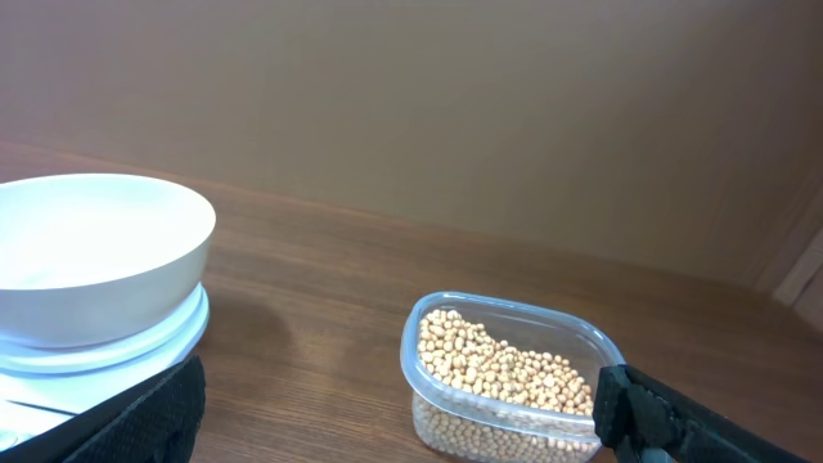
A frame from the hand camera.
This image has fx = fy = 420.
Q1. Work out how far left or right the small white scale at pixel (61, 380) is from the claw.
a: left by 8.7 inches b: right by 8.7 inches
A1. a

Q2. Which side would I find the white bowl at pixel (107, 232) on relative to my fingers, left or right?
a: left b: right
A2. a

